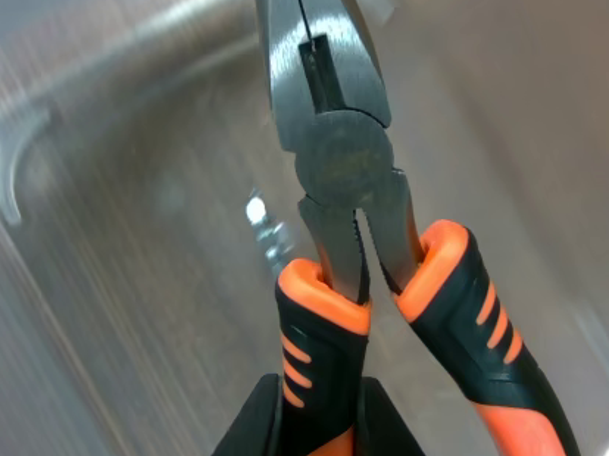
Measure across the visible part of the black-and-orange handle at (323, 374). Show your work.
Actual size: about 1.2 cm
Edges: (284, 374), (361, 374)
Apparent size = 361 - 284 = 77 px
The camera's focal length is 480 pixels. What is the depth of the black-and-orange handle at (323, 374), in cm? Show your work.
Depth = focal length * actual size / apparent size = 480 * 1.2 / 77 = 7.5 cm
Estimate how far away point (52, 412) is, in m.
0.157
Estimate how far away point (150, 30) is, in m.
0.166
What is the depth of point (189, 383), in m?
0.162
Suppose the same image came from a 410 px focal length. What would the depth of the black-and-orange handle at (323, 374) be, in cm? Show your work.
Depth = focal length * actual size / apparent size = 410 * 1.2 / 77 = 6.4 cm
